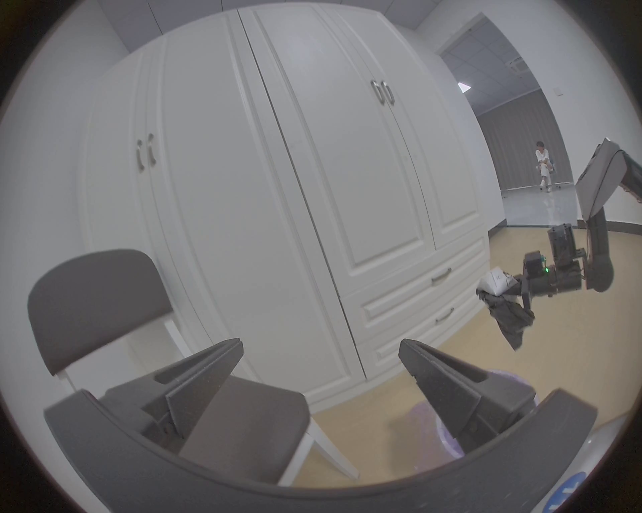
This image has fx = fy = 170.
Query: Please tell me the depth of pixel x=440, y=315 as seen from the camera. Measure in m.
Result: 0.601
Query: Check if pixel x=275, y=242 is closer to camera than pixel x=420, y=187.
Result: Yes
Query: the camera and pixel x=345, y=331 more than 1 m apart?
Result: No
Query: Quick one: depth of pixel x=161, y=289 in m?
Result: 0.344
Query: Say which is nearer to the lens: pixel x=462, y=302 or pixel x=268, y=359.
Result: pixel x=268, y=359
